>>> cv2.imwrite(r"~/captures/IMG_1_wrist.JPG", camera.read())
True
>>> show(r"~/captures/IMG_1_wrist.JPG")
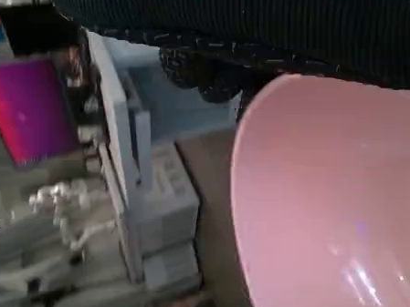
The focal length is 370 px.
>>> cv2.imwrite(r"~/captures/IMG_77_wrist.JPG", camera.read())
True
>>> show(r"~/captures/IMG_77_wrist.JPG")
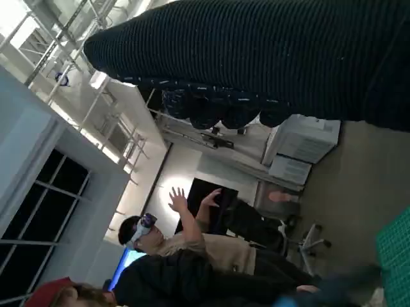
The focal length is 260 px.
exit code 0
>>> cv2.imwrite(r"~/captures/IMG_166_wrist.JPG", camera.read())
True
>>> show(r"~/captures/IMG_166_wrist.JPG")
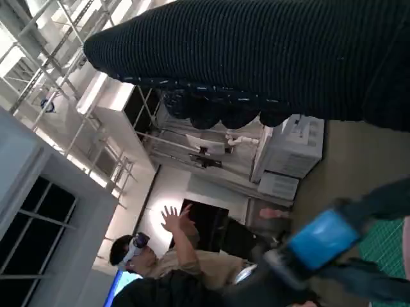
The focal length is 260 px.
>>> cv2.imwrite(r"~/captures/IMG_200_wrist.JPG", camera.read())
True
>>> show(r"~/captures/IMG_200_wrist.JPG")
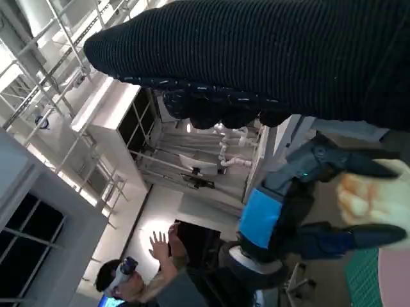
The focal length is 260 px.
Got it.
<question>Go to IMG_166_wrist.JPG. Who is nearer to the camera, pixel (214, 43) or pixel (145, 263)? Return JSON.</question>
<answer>{"answer": "pixel (214, 43)"}</answer>
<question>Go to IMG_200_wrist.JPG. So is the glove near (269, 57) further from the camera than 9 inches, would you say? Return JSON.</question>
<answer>{"answer": false}</answer>
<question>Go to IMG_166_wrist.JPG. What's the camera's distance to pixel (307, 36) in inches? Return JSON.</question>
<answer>{"answer_in": 3.4}</answer>
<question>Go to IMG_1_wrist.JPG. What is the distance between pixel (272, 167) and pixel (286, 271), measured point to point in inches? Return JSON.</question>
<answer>{"answer_in": 2.3}</answer>
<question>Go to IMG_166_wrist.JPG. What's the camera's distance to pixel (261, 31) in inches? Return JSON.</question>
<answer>{"answer_in": 3.6}</answer>
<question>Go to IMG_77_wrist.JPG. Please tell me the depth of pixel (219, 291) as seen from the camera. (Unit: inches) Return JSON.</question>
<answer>{"answer_in": 28.4}</answer>
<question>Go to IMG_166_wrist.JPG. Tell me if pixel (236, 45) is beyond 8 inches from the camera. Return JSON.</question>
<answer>{"answer": false}</answer>
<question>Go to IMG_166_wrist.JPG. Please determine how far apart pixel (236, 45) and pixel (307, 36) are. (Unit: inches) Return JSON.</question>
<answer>{"answer_in": 1.0}</answer>
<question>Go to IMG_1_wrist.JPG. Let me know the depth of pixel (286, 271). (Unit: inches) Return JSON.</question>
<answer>{"answer_in": 7.5}</answer>
